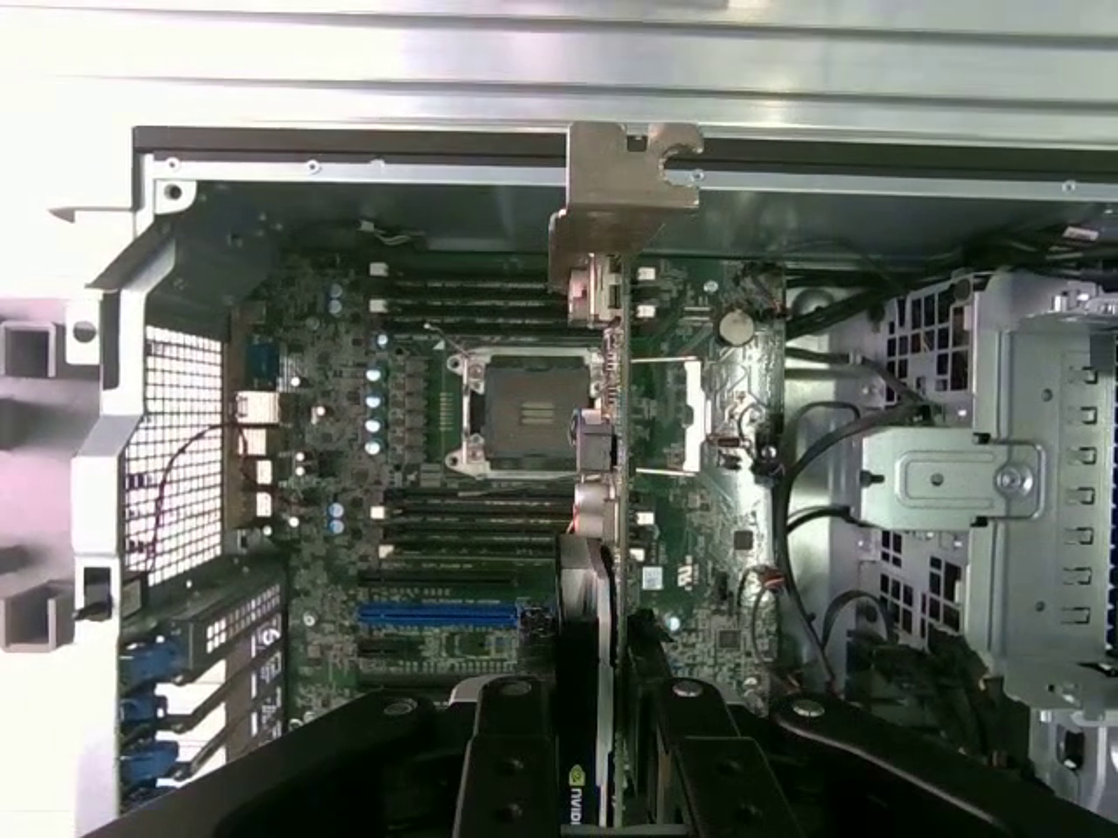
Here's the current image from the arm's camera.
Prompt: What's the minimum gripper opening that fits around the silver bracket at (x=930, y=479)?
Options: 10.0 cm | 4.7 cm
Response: 4.7 cm

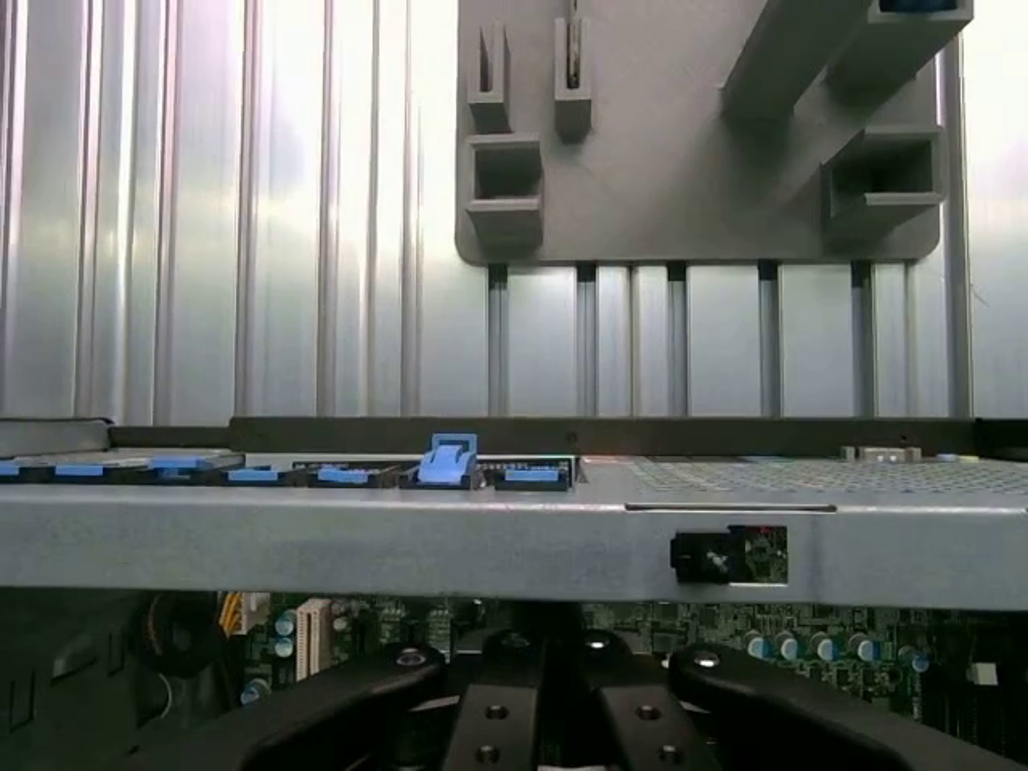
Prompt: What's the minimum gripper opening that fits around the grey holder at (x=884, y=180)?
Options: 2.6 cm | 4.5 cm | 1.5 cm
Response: 4.5 cm

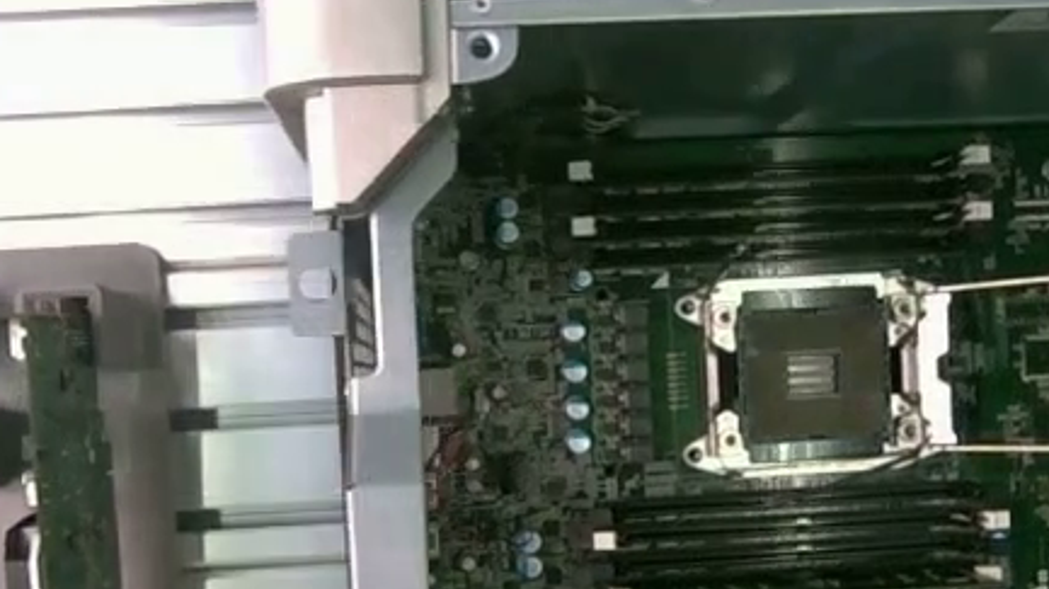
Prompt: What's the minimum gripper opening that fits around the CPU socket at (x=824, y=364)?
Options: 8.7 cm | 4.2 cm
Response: 8.7 cm

